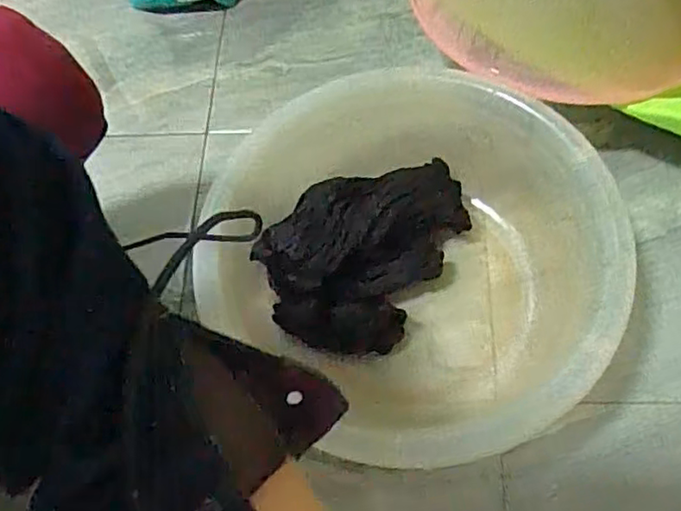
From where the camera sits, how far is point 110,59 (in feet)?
2.594

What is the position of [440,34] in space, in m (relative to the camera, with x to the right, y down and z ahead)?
(0.097, -0.215, 0.608)

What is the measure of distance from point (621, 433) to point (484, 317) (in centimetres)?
15.2

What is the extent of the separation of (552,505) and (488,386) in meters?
0.109

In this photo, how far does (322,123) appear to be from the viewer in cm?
61.3

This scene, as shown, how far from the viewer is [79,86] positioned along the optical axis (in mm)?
429

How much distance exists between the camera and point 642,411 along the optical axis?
0.534 metres

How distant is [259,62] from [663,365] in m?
0.544

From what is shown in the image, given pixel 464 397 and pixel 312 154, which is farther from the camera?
pixel 312 154

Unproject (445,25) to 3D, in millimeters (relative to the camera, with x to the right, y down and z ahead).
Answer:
(100, -219, 596)

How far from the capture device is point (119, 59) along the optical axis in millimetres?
789

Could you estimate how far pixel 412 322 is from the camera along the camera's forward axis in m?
0.587

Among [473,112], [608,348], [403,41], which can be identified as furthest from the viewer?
[403,41]

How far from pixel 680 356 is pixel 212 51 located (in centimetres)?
61.5

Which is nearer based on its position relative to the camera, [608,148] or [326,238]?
[326,238]

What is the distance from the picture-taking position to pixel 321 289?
1.829ft

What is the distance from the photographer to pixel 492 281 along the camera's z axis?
1.978ft

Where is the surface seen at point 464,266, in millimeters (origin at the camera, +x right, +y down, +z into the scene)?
(122, 11, 616)

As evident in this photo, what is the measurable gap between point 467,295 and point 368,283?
0.333ft

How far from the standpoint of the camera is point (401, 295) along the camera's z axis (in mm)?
594

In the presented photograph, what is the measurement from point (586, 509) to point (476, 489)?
0.305ft

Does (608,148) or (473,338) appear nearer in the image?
(473,338)

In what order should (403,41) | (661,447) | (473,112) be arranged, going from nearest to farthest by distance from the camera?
1. (661,447)
2. (473,112)
3. (403,41)
